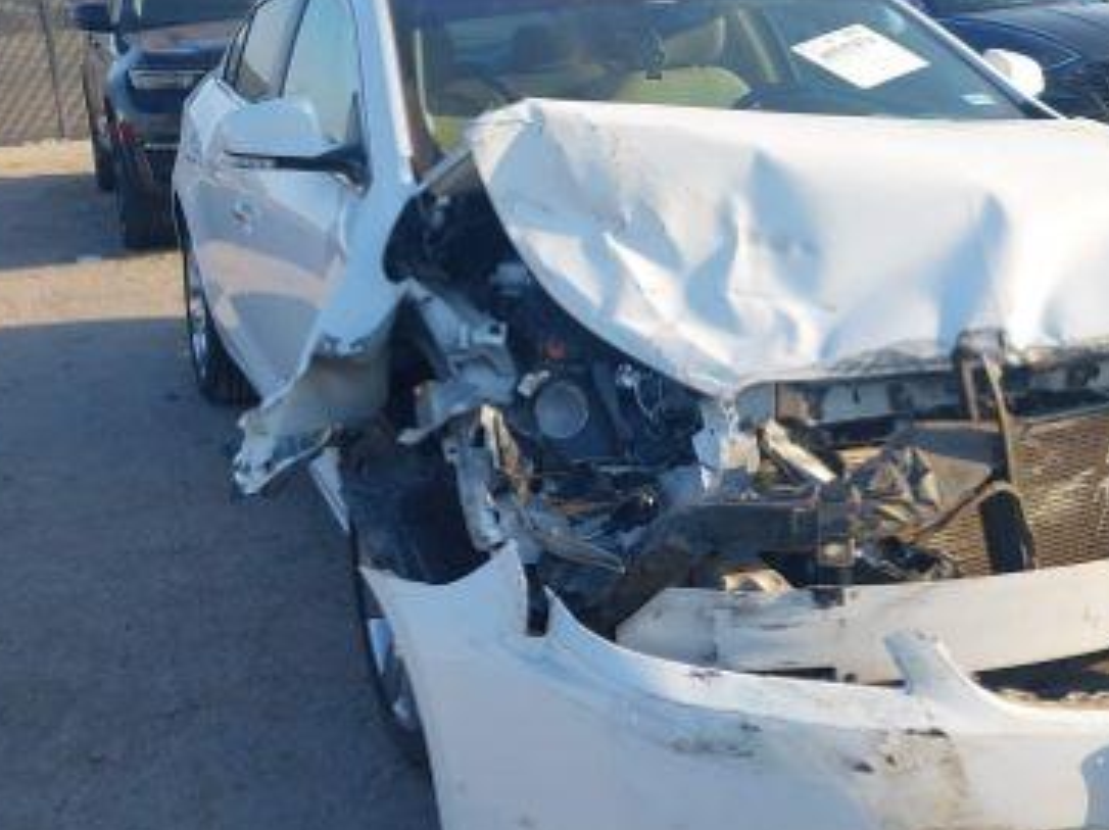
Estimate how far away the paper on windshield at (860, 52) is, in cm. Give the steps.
Endpoints: (792, 47), (928, 65)
Real span ≈ 38.4 cm
Apparent span = √((928 − 792)² + (65 − 47)²) = 137 px
Focal length ≈ 1670 px
Distance from the camera = focal length × real span ÷ apparent span = 1670 × 38.4 ÷ 137 = 468.1 cm
